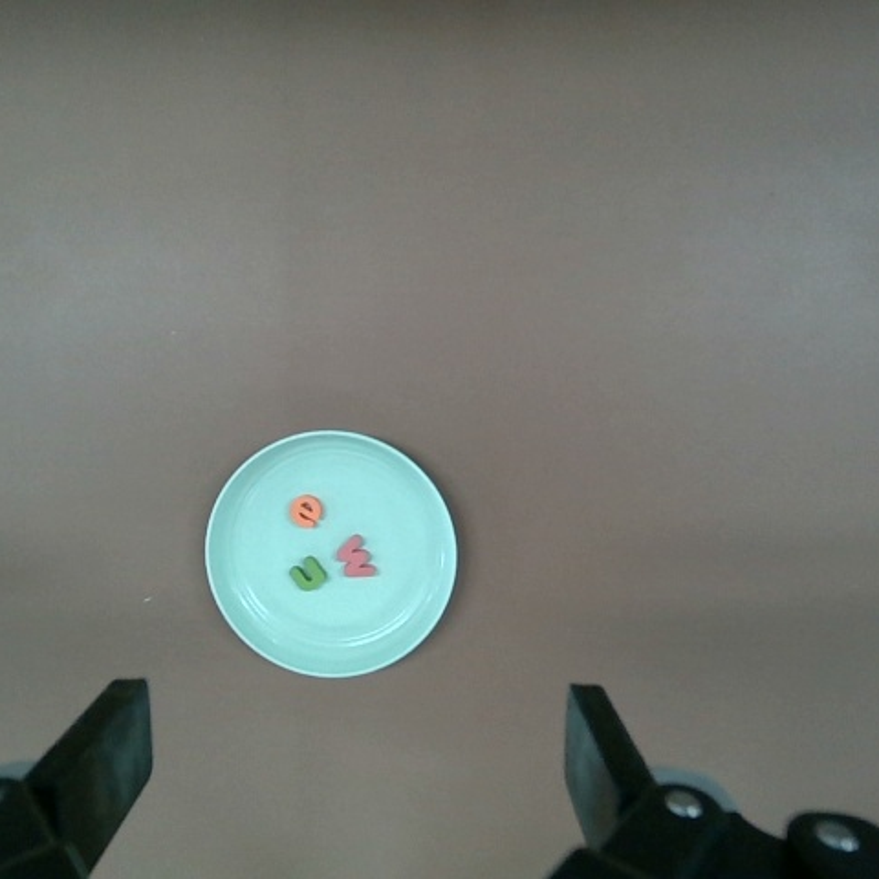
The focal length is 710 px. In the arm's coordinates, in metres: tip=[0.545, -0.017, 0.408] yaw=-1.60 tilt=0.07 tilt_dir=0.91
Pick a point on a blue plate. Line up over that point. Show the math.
Blue plate: pixel (352, 627)
Where the gripper would land: (422, 482)
Error right in the image ≈ -0.060 m
Error up in the image ≈ -0.123 m
Image right, in the arm's axes = (cos(yaw), sin(yaw)) = (cos(-1.60), sin(-1.60)) = (-0.029, -1.000)
Image up, in the arm's axes = (-sin(yaw), cos(yaw)) = (1.000, -0.029)
Move = error right × image right + error up × image up = -0.060 × (-0.029, -1.000) + (-0.123) × (1.000, -0.029) = (-0.121, 0.064) m
Target = tip + move = (0.545, -0.017) + (-0.121, 0.064) = (0.424, 0.047) m
Distance to move = √((-0.121)² + 0.064²) = 0.137 m
Lined up before the move (within 0.02 m)? 0.137 ≥ 0.02, so no
